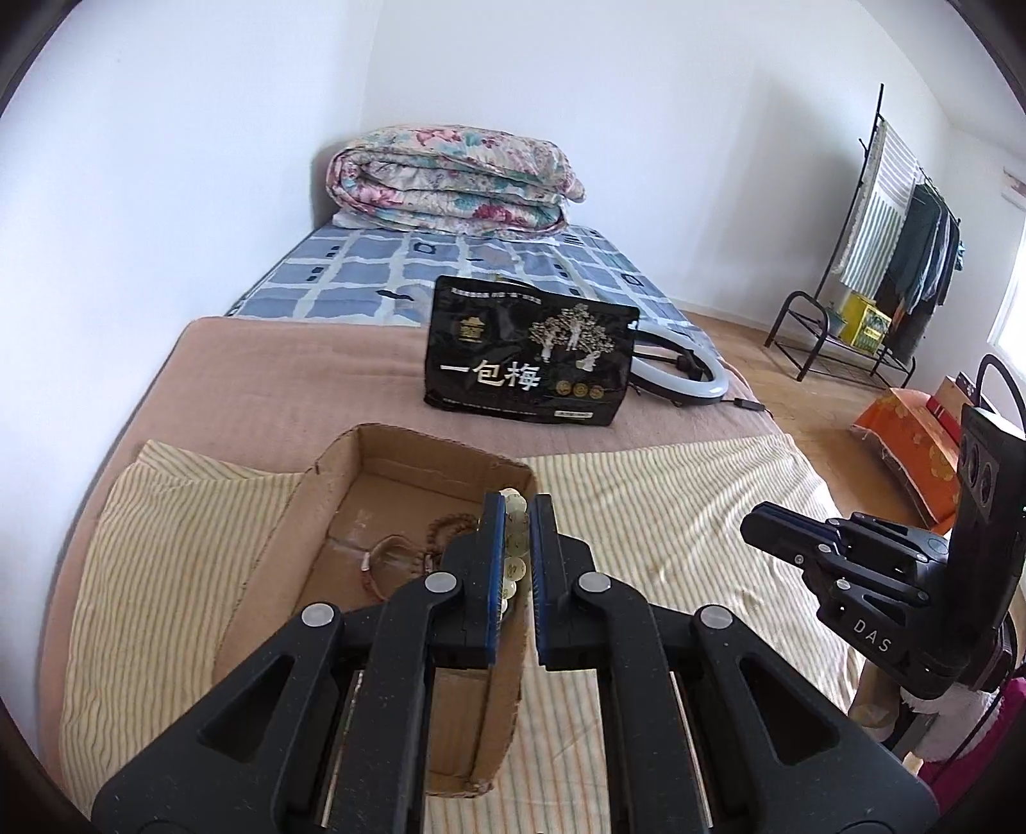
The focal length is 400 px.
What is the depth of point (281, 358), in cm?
45.9
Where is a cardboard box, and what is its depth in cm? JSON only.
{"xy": [379, 482], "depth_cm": 34.6}
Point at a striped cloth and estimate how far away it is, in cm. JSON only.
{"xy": [186, 525], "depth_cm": 24.8}
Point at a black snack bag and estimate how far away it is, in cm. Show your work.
Pixel: (518, 351)
Opposite edges: (428, 338), (629, 367)
Size in pixels = sqrt((629 - 428)**2 + (367 - 338)**2) = 203 px
Real size ~ 23.1 cm
Distance from the camera = focal length * real size / size in pixels = 400 * 23.1 / 203 = 45.5 cm
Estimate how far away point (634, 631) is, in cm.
6.0
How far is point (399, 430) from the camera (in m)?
0.325
